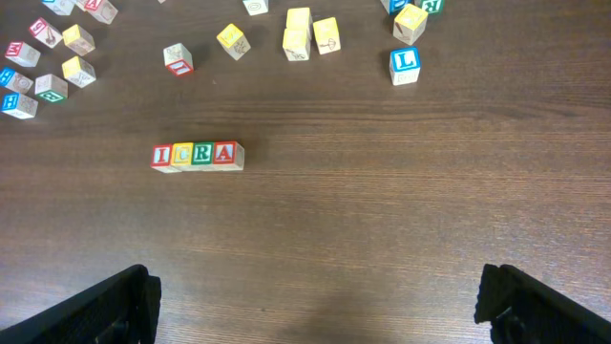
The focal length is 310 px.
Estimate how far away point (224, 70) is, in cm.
46.6
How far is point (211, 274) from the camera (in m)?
0.386
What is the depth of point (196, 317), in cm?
37.6
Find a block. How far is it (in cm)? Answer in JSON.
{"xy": [232, 38], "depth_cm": 44.0}
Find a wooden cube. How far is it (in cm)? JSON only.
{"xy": [79, 73], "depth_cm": 49.2}
